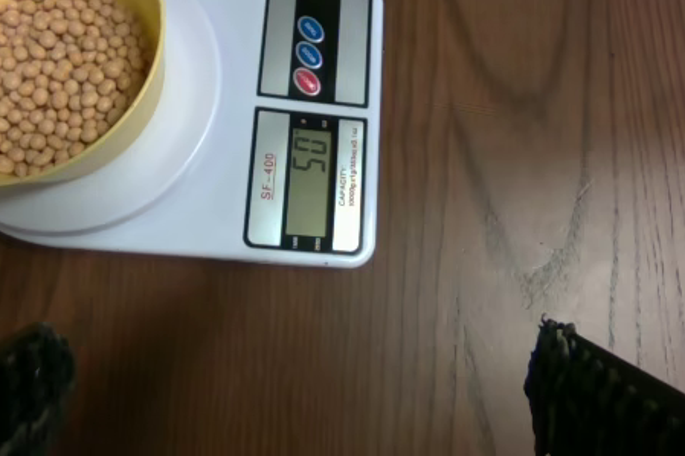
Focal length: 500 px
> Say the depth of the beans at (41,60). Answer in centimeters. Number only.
21.8
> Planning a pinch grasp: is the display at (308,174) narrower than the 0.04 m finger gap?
Yes
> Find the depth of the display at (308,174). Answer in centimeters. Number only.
23.9
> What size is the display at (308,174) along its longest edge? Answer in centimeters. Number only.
5.2
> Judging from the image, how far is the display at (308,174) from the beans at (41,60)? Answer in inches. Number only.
5.1
